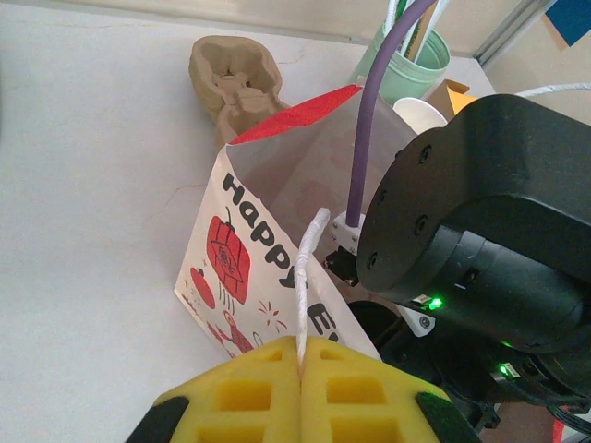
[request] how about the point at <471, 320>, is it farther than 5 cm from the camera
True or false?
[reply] True
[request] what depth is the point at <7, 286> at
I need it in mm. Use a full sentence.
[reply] Measured from the camera, the point at <7, 286> is 336 mm away.
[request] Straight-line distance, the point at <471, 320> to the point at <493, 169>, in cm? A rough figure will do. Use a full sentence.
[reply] The 3D distance between the point at <471, 320> and the point at <493, 169> comes to 5 cm.
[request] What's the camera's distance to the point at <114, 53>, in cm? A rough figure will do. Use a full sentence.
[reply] The camera is separated from the point at <114, 53> by 49 cm.
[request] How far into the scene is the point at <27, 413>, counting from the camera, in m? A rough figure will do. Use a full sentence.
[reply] The point at <27, 413> appears at a camera distance of 0.30 m.
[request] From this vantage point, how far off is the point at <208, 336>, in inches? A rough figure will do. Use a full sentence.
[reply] The point at <208, 336> has a depth from the camera of 15 in.
